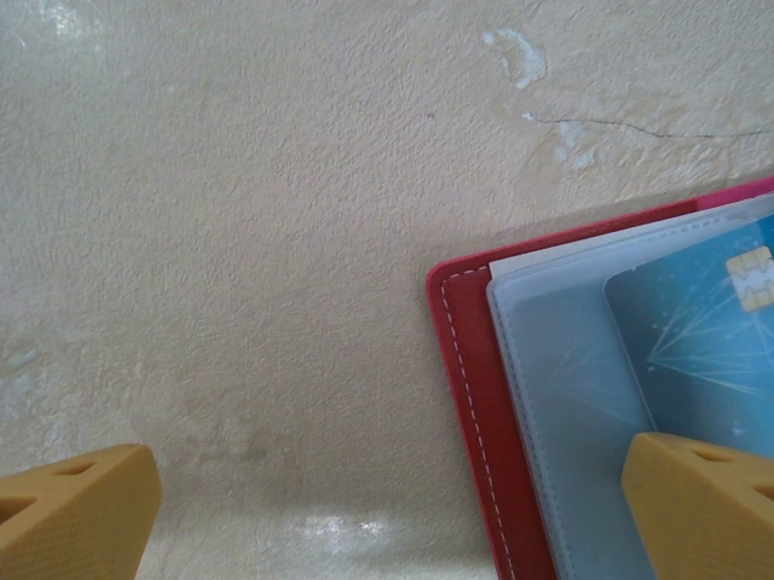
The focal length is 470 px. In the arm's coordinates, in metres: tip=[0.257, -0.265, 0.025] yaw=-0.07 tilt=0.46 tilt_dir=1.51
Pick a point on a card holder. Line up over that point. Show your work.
Card holder: at (466, 363)
Going straight down, the gripper lands at: (386, 442)
Offset right in the picture ≈ 0.017 m
Offset up in the picture ≈ 0.018 m
Picture right, in the arm's axes = (cos(yaw), sin(yaw)) = (cos(-0.07), sin(-0.07)) = (0.998, -0.070)
Picture up, in the arm's axes = (-sin(yaw), cos(yaw)) = (0.070, 0.998)
Move = offset right × picture right + offset up × picture up = 0.017 × (0.998, -0.070) + 0.018 × (0.070, 0.998) = (0.018, 0.017) m
Goal = tip + move = (0.257, -0.265) + (0.018, 0.017) = (0.275, -0.248) m
Length of the move = √(0.018² + 0.017²) = 0.025 m
Lined up to begin with (within 0.02 m)? 0.025 ≥ 0.02, so no
